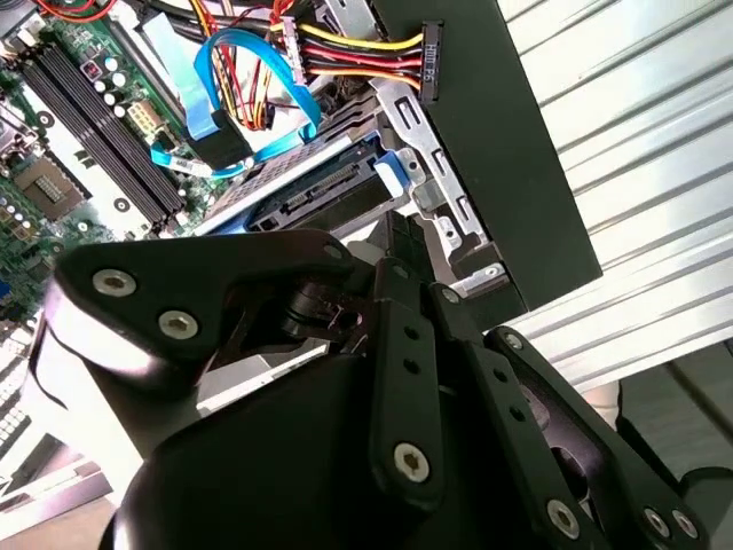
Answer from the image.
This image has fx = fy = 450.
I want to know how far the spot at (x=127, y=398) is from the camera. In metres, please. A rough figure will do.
Approximately 0.07 m.
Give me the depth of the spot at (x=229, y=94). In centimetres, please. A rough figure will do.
Approximately 25 cm.
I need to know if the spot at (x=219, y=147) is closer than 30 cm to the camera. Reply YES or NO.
YES.
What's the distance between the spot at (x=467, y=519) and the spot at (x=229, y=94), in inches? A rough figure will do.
Approximately 10 in.
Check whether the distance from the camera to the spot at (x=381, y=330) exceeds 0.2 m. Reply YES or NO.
NO.
